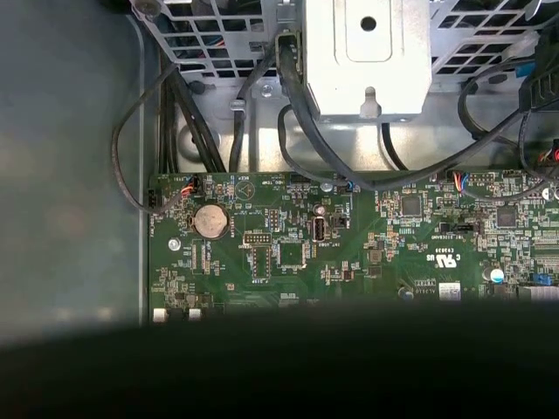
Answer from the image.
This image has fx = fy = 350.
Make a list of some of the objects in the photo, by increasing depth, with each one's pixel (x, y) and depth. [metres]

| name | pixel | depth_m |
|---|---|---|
| silver metal bracket | [364, 60] | 0.133 |
| black cable | [293, 87] | 0.145 |
| black cable connector | [539, 91] | 0.158 |
| perforated metal drive cage | [221, 41] | 0.179 |
| black cable | [268, 60] | 0.192 |
| black cable | [519, 196] | 0.199 |
| black cable | [477, 132] | 0.200 |
| black cable | [523, 128] | 0.202 |
| green circuit board | [238, 241] | 0.214 |
| black cable | [385, 129] | 0.218 |
| black cable | [176, 85] | 0.221 |
| black cable | [181, 92] | 0.222 |
| silver metal bracket | [238, 105] | 0.228 |
| black cable | [162, 141] | 0.230 |
| black cable | [170, 110] | 0.231 |

